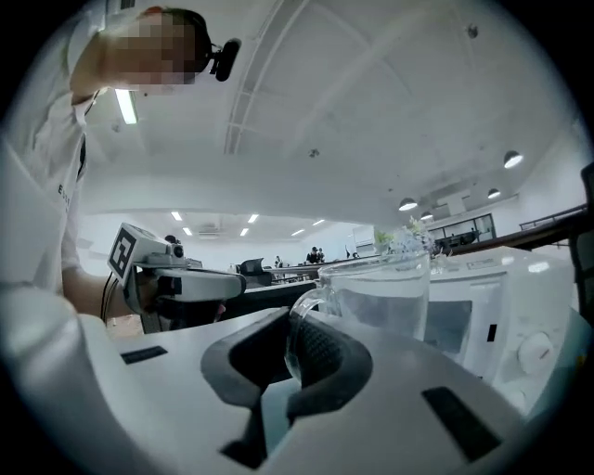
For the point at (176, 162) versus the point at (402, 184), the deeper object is the point at (402, 184).
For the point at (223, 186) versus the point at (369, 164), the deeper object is the point at (369, 164).
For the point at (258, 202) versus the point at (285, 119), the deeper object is the point at (258, 202).
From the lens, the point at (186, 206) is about 2.11 m away.
